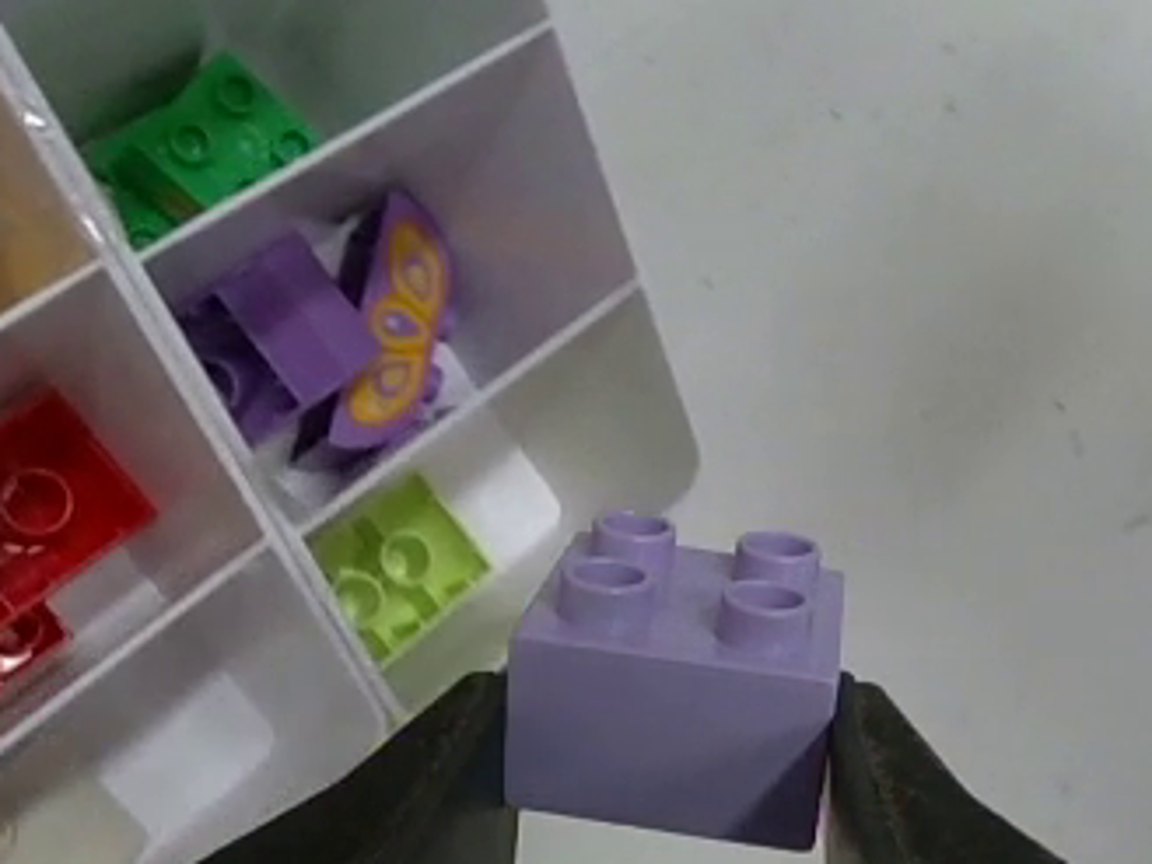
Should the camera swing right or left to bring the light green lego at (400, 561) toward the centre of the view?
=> left
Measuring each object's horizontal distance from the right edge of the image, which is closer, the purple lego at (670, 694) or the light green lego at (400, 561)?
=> the purple lego
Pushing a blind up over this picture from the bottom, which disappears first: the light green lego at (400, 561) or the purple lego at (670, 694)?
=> the purple lego
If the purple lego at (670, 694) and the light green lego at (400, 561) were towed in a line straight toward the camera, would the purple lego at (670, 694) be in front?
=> yes
